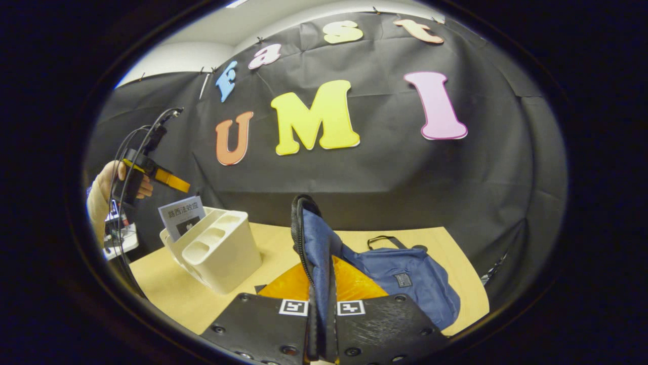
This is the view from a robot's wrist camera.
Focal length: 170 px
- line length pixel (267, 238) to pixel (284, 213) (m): 0.149
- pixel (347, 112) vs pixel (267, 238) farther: pixel (267, 238)
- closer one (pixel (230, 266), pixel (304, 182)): pixel (230, 266)
